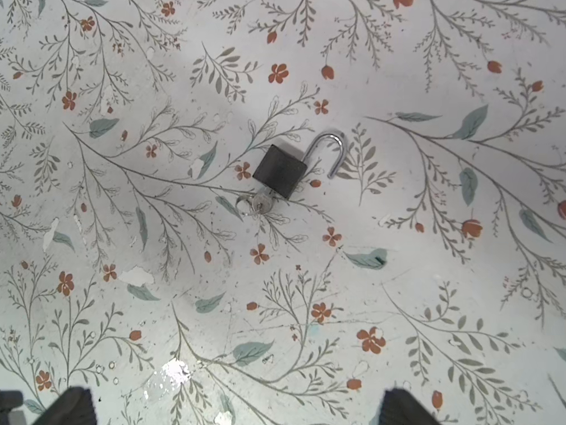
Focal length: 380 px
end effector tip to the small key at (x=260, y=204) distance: 19.6 centimetres
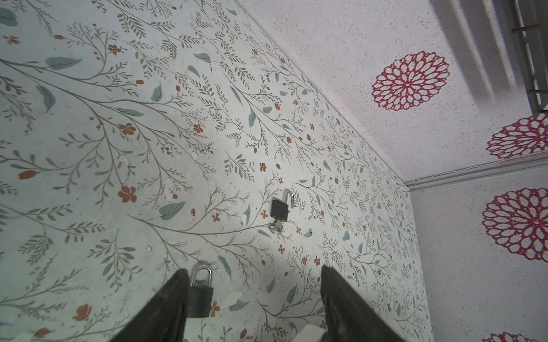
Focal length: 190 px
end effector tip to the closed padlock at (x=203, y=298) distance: 16.9 centimetres
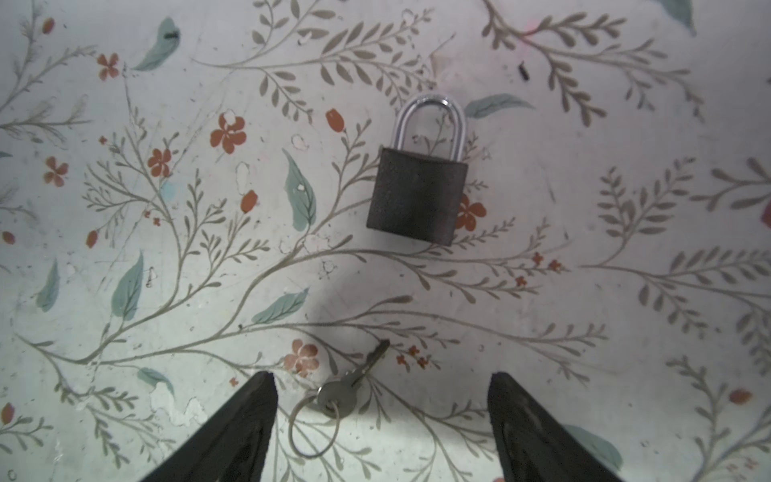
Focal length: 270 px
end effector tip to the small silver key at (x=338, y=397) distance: 2.8 centimetres
